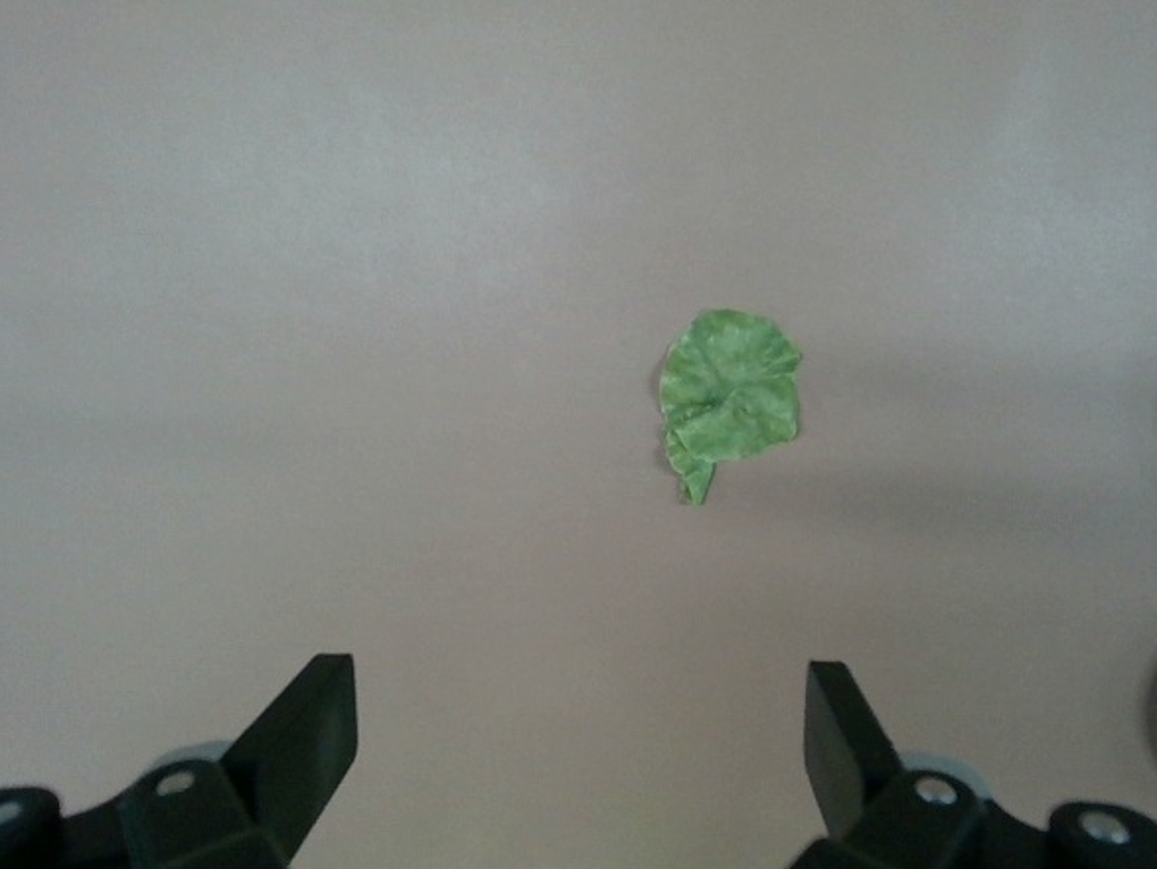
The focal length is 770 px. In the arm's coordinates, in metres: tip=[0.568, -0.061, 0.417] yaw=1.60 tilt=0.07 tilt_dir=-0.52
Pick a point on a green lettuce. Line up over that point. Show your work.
Green lettuce: at (727, 380)
Spot straight below the gripper: (635, 413)
Error right in the picture ≈ 0.068 m
Error up in the picture ≈ 0.025 m
Picture right, in the arm's axes = (cos(yaw), sin(yaw)) = (cos(1.60), sin(1.60)) = (-0.029, 1.000)
Picture up, in the arm's axes = (-sin(yaw), cos(yaw)) = (-1.000, -0.029)
Move = error right · picture right + error up · picture up = 0.068 · (-0.029, 1.000) + 0.025 · (-1.000, -0.029) = (-0.027, 0.067) m
New position = tip + move = (0.568, -0.061) + (-0.027, 0.067) = (0.541, 0.006) m
Distance to move = √((-0.027)² + 0.067²) = 0.072 m
Lined up before the move (within 0.02 m)? 0.072 ≥ 0.02, so no
